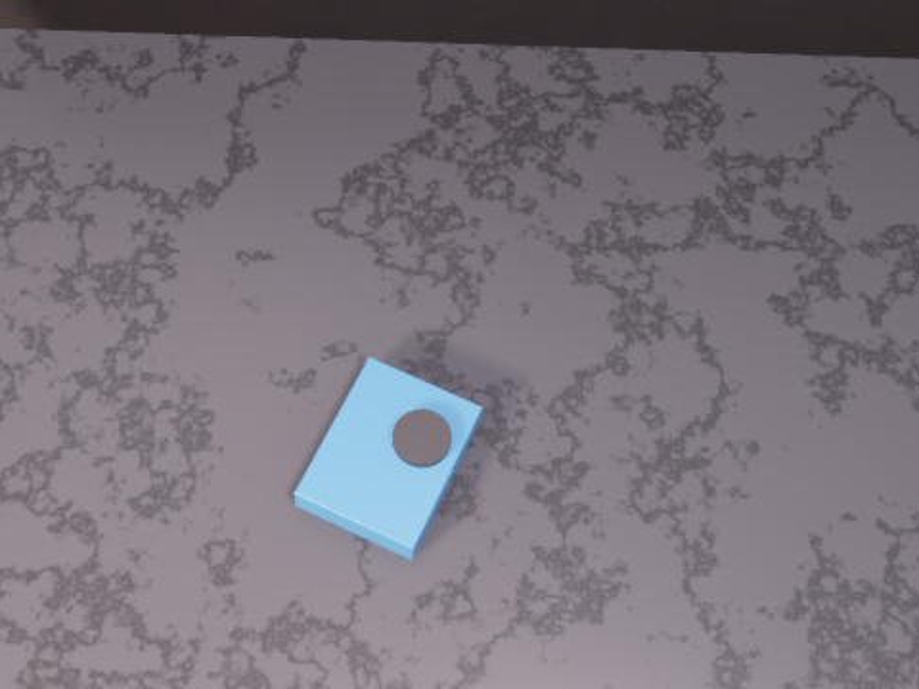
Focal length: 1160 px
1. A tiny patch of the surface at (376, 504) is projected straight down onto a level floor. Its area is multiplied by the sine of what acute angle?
90°.
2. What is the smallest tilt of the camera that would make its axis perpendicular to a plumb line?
63°.
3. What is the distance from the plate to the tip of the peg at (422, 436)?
0.6 centimetres.
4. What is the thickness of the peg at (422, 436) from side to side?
3.6 centimetres.
